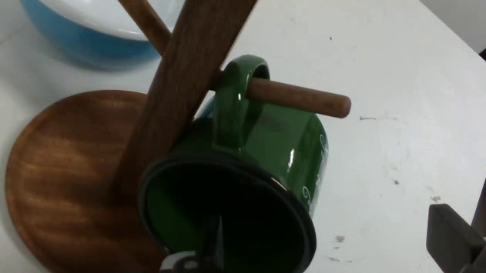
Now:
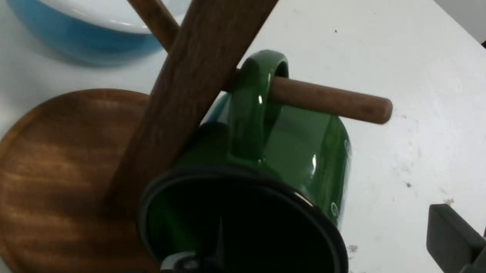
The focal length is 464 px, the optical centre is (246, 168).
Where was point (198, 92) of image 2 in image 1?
[187, 90]
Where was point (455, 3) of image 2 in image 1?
[454, 11]
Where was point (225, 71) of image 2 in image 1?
[209, 72]
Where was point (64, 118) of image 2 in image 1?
[75, 115]
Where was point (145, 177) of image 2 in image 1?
[145, 166]
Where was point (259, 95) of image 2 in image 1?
[239, 93]
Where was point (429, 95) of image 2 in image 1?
[420, 99]
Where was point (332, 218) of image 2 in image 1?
[303, 201]
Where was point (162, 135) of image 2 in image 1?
[159, 128]
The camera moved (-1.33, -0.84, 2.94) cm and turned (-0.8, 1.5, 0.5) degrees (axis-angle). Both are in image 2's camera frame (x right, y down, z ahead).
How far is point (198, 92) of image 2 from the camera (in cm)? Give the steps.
In image 1: (187, 90)
Lens distortion: small
Without the rotation = (187, 90) rotated by (0.8, -1.5, -0.5) degrees = (174, 84)
Disparity in x = 174 − 198 = -24 px
Pixels from centre = 174 − 246 = -72 px
Depth = (focal length × move right − pixels from centre × move ahead) / disparity = (464 × (-1.33) − (-72) × 2.94) / (-24) = (-617.12 − (-211.68)) / (-24) = -405.44 / (-24) = 16.9 cm
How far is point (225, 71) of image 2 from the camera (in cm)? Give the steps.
In image 1: (209, 72)
Lens distortion: small
Without the rotation = (209, 72) rotated by (0.8, -1.5, -0.5) degrees = (196, 65)
Disparity in x = 196 − 225 = -29 px
Pixels from centre = 196 − 246 = -50 px
Depth = (focal length × move right − pixels from centre × move ahead) / disparity = (464 × (-1.33) − (-50) × 2.94) / (-29) = (-617.12 − (-147)) / (-29) = -470.12 / (-29) = 16.2 cm
